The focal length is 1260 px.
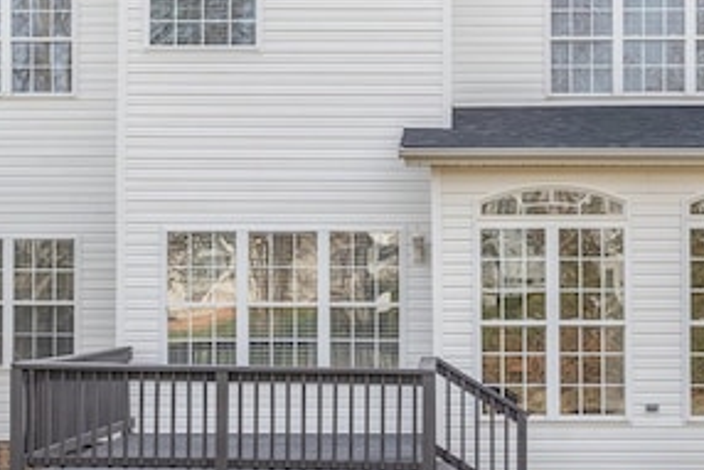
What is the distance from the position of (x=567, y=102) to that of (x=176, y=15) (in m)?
4.14

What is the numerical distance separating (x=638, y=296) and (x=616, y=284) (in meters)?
0.23

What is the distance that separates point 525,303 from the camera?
11989 millimetres

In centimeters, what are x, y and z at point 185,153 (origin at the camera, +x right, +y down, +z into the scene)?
(-165, -81, 1241)

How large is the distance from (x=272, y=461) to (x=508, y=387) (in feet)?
8.87

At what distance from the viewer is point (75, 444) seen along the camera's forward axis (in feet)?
35.3

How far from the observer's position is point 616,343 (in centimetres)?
1202

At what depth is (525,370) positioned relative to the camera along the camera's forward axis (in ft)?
39.3

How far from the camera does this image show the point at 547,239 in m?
12.0

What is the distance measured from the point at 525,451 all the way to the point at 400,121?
347 centimetres

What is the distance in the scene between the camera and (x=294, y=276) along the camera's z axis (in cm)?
1241

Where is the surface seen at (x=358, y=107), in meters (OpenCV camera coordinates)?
(0.06, -1.27, 12.36)

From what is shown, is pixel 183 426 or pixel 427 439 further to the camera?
pixel 183 426

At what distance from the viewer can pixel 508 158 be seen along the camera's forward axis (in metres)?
11.6

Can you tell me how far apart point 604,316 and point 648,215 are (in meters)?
1.05

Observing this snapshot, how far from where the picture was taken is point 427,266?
1236cm

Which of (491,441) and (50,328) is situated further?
(50,328)

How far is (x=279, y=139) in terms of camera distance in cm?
1241

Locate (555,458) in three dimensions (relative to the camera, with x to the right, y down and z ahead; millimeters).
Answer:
(1908, 2094, 11981)

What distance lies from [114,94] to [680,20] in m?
6.07

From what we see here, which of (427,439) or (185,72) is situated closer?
(427,439)
